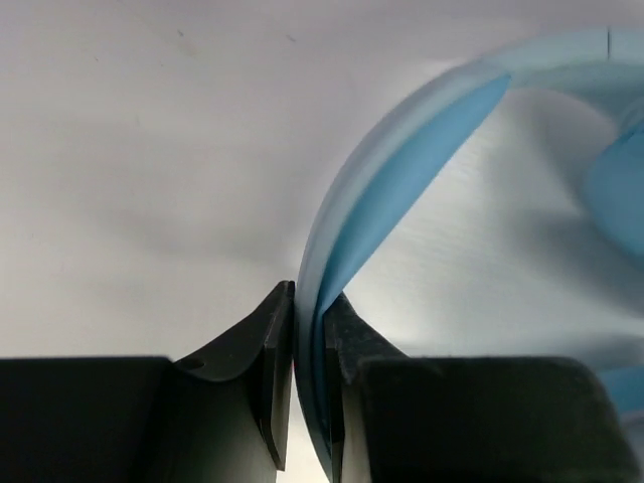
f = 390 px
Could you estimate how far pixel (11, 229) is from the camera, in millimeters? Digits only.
177
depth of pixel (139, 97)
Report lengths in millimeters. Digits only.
167
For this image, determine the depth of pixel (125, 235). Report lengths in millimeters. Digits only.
178
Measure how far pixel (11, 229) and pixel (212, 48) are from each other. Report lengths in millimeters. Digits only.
123
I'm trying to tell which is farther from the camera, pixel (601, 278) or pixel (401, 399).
pixel (601, 278)
